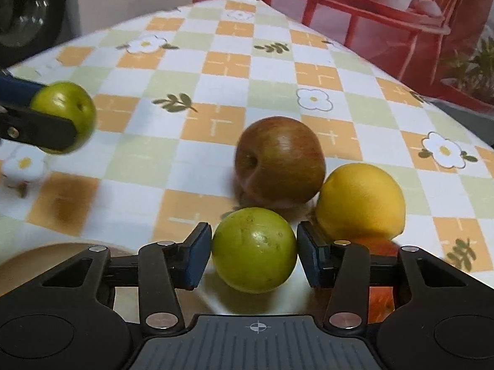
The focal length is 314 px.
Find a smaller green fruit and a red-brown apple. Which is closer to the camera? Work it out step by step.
Smaller green fruit: pixel (254, 253), depth ≈ 13.2 cm
Red-brown apple: pixel (279, 161), depth ≈ 19.4 cm
Comparison: 13.2 < 19.4
Answer: smaller green fruit
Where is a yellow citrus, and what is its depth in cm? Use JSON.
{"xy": [358, 201], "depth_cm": 18.1}
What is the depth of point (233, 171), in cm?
25.0
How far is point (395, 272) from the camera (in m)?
0.08
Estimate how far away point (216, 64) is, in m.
0.36
